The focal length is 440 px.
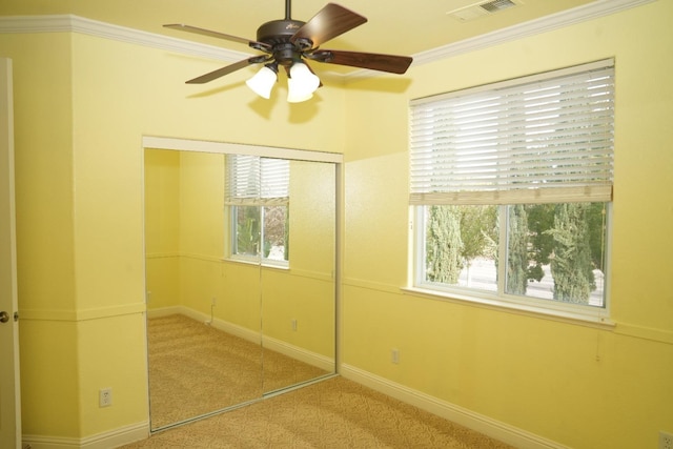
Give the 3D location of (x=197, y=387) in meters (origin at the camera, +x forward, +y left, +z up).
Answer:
(3.38, 1.06, -1.24)

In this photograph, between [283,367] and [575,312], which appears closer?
[575,312]

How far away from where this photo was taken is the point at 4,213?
2471 millimetres

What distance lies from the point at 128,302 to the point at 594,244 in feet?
9.65

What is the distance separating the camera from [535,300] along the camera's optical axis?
9.46 ft

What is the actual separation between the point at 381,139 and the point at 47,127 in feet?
7.73

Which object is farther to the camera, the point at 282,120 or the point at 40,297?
the point at 282,120

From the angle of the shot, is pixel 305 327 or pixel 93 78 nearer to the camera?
pixel 93 78

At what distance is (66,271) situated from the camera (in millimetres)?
2746

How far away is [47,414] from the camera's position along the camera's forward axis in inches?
109

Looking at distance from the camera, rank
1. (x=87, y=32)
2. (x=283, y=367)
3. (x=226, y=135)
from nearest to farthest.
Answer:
(x=87, y=32)
(x=226, y=135)
(x=283, y=367)

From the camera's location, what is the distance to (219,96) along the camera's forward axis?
324 cm

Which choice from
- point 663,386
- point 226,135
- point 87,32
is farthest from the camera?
point 226,135

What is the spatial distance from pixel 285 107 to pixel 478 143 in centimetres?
156

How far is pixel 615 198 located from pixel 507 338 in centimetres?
109

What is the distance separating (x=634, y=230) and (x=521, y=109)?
1001 millimetres

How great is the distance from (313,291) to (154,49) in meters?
2.30

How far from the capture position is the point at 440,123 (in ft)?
10.9

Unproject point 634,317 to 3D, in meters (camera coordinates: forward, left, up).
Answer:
(2.37, -1.59, -0.49)

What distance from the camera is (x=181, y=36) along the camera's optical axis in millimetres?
2980

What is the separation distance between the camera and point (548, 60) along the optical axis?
270 cm

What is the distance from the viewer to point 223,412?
3350 mm

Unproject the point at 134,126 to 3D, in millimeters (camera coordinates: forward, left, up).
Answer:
(2910, 1326, 641)
